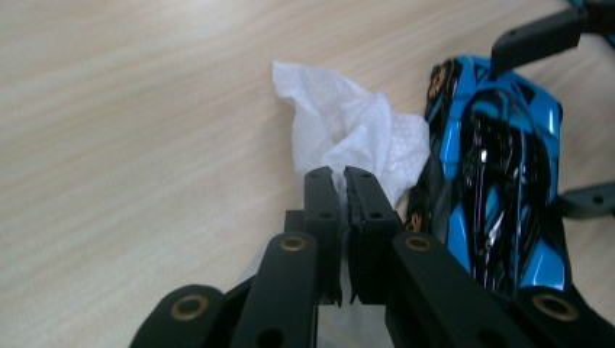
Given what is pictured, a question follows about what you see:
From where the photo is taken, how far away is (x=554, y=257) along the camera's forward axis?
129 mm

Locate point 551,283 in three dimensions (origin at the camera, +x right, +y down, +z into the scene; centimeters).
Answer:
(9.7, 4.3, 12.4)

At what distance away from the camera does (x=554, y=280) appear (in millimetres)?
125

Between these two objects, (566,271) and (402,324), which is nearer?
(402,324)

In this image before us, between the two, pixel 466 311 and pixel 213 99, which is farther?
pixel 213 99

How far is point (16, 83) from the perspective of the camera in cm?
14.8

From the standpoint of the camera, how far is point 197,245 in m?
0.135

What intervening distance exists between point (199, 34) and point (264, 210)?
109mm

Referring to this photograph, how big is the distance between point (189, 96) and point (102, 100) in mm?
40

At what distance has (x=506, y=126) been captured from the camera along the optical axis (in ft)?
0.473

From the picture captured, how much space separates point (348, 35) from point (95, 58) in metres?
0.142

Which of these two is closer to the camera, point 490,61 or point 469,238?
point 469,238

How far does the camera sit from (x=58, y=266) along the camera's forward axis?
124mm

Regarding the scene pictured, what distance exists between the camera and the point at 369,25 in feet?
0.662

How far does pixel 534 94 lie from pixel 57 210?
24.1cm

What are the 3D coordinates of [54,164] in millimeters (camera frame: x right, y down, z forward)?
(-112, -4, 137)

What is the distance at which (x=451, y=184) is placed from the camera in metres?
0.135
